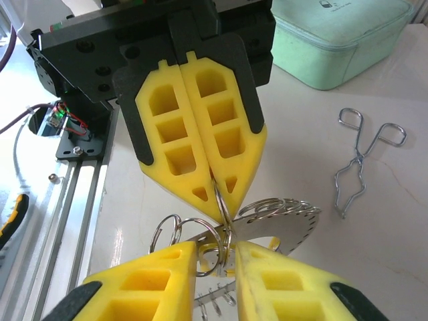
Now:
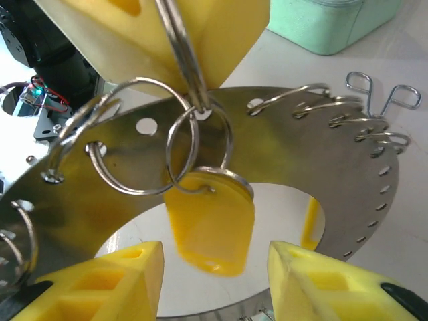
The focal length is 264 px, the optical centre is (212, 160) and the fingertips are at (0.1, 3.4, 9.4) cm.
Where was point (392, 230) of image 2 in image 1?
[367, 261]
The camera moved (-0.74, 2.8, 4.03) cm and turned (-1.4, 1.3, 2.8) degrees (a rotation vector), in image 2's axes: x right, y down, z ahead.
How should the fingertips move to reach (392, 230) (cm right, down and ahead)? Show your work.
In image 1: (367, 261)
Lens distortion: small
With the camera's turn undone = (367, 261) rotated by (1.4, -1.3, -2.8) degrees = (362, 245)
Shift in x = 362 - 392 = -30 px
Pixels from centre = 362 - 212 = 150 px
Depth = (focal length * move right - pixels from centre * move ahead) / shift = (264 * (-0.74) - 150 * 4.03) / (-30) = (-195.36 - 604.5) / (-30) = -799.86 / (-30) = 26.7 cm
Right of the camera: about 18.5 cm
Down from the camera: about 7.1 cm
Offset = (right, down, depth) - fingertips = (18.5, 7.1, 26.7) - (0.1, 3.4, 9.4) = (18.4, 3.7, 17.3) cm
Between the fingers? no
